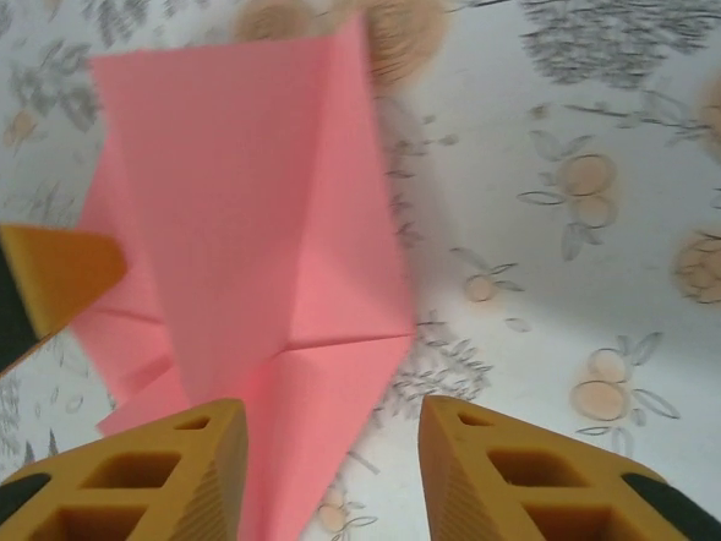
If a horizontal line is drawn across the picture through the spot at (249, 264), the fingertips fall below it.
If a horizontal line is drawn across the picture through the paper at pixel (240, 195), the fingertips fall below it.
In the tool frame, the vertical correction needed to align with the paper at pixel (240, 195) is 0.9 inches up.
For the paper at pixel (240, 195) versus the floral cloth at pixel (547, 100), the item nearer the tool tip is the paper.
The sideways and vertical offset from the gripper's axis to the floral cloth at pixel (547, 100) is 2.4 inches to the right and 1.9 inches up.
